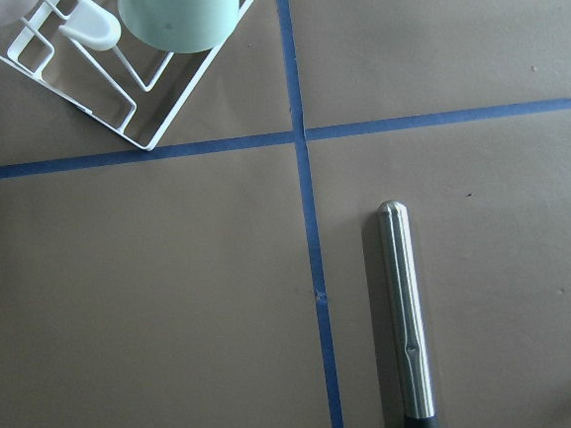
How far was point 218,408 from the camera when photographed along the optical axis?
374mm

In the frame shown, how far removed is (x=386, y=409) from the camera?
0.383 metres

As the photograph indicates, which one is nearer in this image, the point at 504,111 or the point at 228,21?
the point at 228,21

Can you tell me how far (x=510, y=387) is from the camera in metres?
0.391

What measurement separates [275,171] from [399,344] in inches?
6.74

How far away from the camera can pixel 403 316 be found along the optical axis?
1.207ft

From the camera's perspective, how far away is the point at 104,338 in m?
0.367

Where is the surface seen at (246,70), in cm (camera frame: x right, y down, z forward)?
(-3.2, -11.7, 37.5)

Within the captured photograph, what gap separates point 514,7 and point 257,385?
1.256ft

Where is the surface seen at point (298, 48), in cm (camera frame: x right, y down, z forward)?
(1.1, -13.6, 37.7)

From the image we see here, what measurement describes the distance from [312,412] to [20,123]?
0.331 m

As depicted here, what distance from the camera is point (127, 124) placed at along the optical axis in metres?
0.364

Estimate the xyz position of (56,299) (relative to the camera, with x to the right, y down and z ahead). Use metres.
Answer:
(-0.182, 0.069, 0.365)

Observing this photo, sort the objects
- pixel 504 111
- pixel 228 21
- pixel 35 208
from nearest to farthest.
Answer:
1. pixel 228 21
2. pixel 35 208
3. pixel 504 111

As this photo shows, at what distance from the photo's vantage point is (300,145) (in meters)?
0.378

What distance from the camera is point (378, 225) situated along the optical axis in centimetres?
37.8

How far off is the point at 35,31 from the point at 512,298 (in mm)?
433

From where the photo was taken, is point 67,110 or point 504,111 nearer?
point 67,110

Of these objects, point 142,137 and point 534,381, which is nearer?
point 142,137

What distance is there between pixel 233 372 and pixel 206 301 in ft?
0.201

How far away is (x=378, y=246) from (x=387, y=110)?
11.4 centimetres

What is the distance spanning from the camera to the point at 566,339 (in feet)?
1.291

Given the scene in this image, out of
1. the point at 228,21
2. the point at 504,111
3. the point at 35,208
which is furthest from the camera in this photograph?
the point at 504,111
